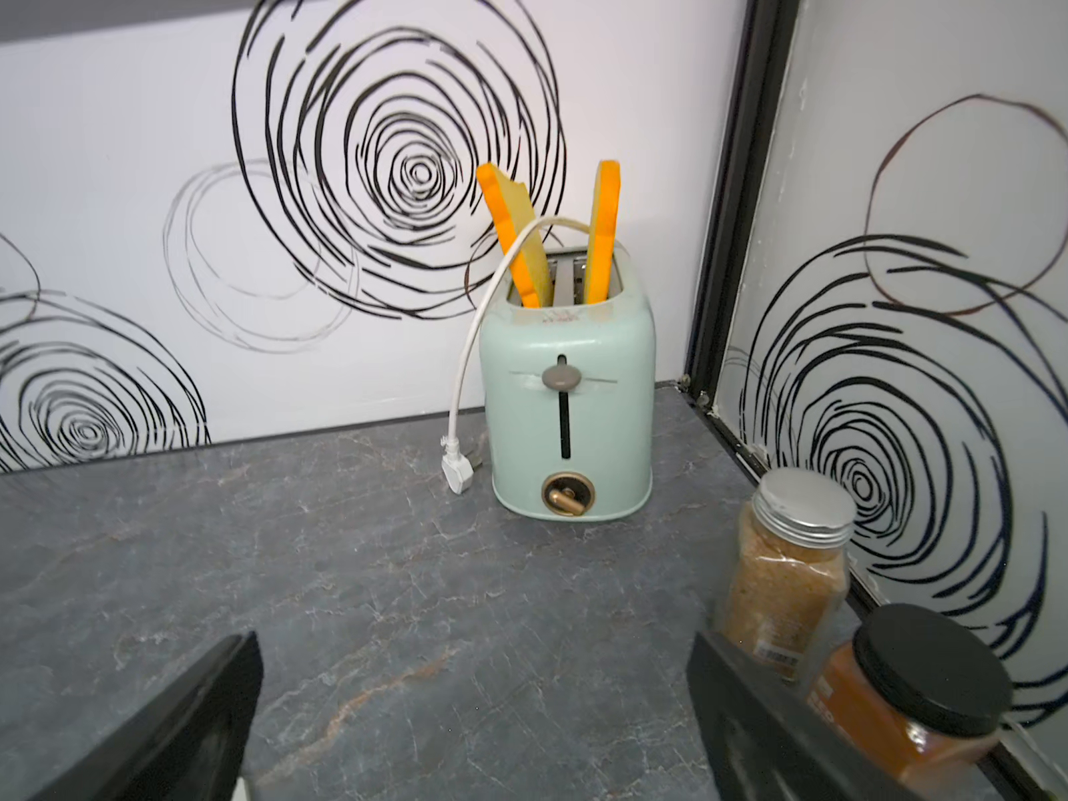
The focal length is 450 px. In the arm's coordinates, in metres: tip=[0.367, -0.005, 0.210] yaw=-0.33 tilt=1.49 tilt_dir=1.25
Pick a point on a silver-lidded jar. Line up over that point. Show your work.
Silver-lidded jar: pixel (784, 577)
Where the gripper would land: below the picture
Offset right in the picture ≈ 0.141 m
Offset up in the picture ≈ 0.099 m
Picture right, in the arm's axes = (cos(yaw), sin(yaw)) = (cos(-0.33), sin(-0.33)) = (0.946, -0.324)
Picture up, in the arm's axes = (-sin(yaw), cos(yaw)) = (0.324, 0.946)
Move = offset right × picture right + offset up × picture up = 0.141 × (0.946, -0.324) + 0.099 × (0.324, 0.946) = (0.165, 0.048) m
Goal = tip + move = (0.367, -0.005) + (0.165, 0.048) = (0.532, 0.043) m
Length of the move = √(0.165² + 0.048²) = 0.172 m
Lined up already (within 0.02 m)? 0.172 ≥ 0.02, so no
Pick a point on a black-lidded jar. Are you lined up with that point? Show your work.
Black-lidded jar: pixel (915, 700)
Where the gripper would land: below the picture
Offset right in the picture ≈ 0.148 m
Offset up in the picture ≈ 0.034 m
Picture right, in the arm's axes = (cos(yaw), sin(yaw)) = (cos(-0.33), sin(-0.33)) = (0.946, -0.324)
Picture up, in the arm's axes = (-sin(yaw), cos(yaw)) = (0.324, 0.946)
Move = offset right × picture right + offset up × picture up = 0.148 × (0.946, -0.324) + 0.034 × (0.324, 0.946) = (0.151, -0.016) m
Goal = tip + move = (0.367, -0.005) + (0.151, -0.016) = (0.518, -0.021) m
Length of the move = √(0.151² + (-0.016)²) = 0.152 m
Lined up (within 0.02 m)? 0.152 ≥ 0.02, so no
